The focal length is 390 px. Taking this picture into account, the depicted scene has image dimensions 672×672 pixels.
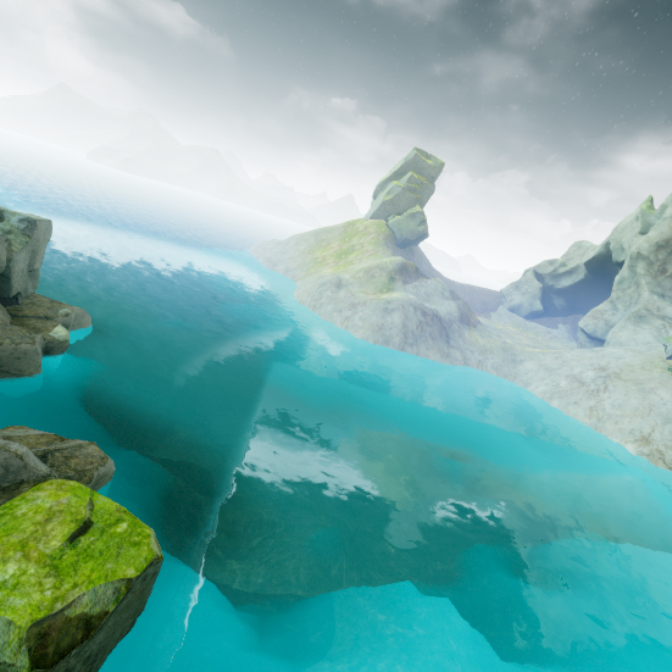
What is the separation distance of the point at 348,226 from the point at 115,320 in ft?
130

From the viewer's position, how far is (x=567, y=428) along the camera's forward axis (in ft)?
118

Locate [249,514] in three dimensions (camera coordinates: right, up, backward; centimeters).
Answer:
(-489, -998, -2218)

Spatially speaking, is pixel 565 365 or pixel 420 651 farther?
pixel 565 365

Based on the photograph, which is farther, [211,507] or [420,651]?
[211,507]

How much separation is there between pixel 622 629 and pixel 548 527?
1113 cm

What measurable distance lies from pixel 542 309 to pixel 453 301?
22680 mm

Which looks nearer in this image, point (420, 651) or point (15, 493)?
point (15, 493)

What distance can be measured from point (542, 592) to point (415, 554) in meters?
6.14

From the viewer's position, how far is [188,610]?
11.3m

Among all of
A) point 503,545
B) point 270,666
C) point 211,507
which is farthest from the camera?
point 503,545

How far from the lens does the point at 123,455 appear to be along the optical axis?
18.5 m

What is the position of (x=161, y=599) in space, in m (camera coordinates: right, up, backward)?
(-5.00, -7.52, -11.30)

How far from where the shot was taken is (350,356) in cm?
3708

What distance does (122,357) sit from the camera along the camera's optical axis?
107ft

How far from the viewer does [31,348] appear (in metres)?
16.5

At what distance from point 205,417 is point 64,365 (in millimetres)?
12035

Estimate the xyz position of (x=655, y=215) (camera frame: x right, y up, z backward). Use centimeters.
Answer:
(4160, 1583, -5152)

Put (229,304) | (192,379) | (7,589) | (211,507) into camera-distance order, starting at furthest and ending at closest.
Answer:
(229,304)
(192,379)
(211,507)
(7,589)

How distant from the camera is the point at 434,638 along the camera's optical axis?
1218 centimetres

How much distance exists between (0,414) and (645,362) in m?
50.0

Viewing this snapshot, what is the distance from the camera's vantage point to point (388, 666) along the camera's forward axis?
11031 millimetres

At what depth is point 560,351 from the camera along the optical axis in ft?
145
